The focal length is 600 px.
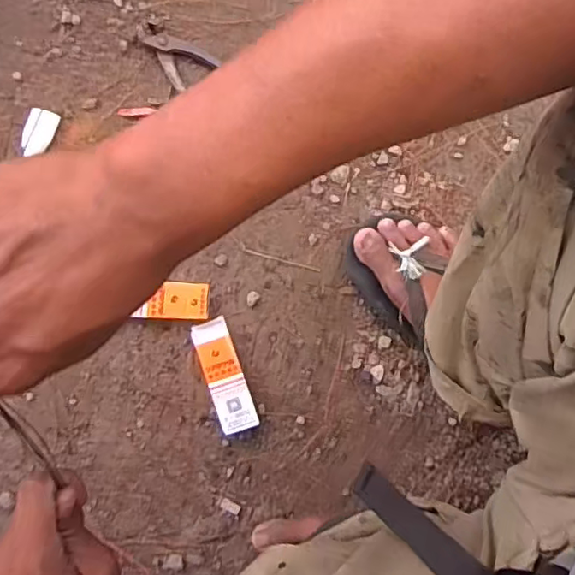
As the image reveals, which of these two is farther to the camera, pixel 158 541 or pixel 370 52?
pixel 158 541

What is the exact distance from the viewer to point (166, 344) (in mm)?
665

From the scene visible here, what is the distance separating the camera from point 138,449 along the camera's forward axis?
0.66 m

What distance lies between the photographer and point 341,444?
67.1 centimetres

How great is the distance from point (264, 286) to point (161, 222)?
0.43m

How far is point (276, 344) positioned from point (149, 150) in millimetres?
454

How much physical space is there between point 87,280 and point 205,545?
500 mm

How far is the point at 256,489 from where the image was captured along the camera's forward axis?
2.190ft

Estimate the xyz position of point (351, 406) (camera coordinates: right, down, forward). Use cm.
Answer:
(7.1, 13.4, 67.0)

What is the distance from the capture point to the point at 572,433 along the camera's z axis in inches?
14.32

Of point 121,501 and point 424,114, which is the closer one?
point 424,114

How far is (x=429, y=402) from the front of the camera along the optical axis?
26.58 inches

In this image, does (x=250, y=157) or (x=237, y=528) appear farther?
(x=237, y=528)

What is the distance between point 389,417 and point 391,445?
0.03 metres

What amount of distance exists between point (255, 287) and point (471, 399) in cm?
25.8

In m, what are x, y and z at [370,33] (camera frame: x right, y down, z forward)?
(0.028, -0.085, 0.200)

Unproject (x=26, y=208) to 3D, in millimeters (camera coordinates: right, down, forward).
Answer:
(-104, -31, 237)

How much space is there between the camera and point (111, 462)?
2.154 ft

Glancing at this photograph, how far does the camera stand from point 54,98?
66.7 cm

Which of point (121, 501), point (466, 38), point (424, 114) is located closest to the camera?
point (466, 38)

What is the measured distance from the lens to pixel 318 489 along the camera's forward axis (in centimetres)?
67.2

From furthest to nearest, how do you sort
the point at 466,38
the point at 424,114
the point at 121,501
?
the point at 121,501 > the point at 424,114 > the point at 466,38

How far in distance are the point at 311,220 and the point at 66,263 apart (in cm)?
45.1
